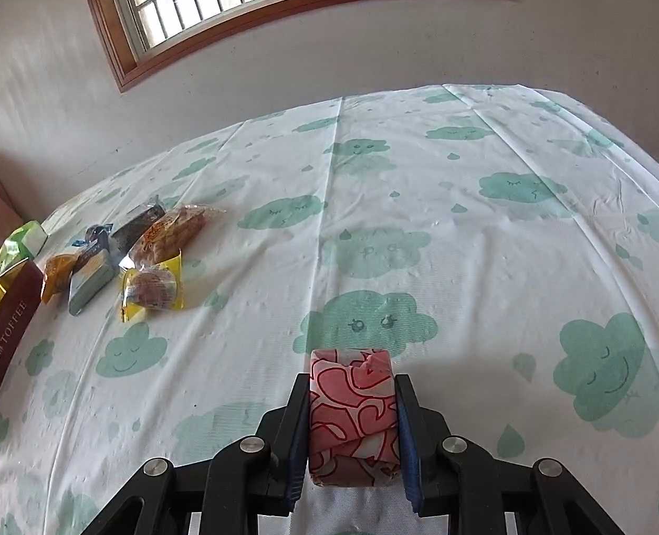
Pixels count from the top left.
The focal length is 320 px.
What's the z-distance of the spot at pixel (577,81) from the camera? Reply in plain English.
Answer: From the viewpoint of this photo, the spot at pixel (577,81) is 80.3 cm away.
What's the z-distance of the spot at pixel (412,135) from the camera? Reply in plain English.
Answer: From the viewpoint of this photo, the spot at pixel (412,135) is 31.3 cm away.
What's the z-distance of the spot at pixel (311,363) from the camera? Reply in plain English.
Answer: From the viewpoint of this photo, the spot at pixel (311,363) is 11.3 cm away.
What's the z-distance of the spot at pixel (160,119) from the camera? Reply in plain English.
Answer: From the viewpoint of this photo, the spot at pixel (160,119) is 116.8 cm away.
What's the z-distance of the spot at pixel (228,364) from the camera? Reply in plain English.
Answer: From the viewpoint of this photo, the spot at pixel (228,364) is 15.8 cm away.
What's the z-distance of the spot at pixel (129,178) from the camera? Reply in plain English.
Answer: From the viewpoint of this photo, the spot at pixel (129,178) is 52.7 cm away.
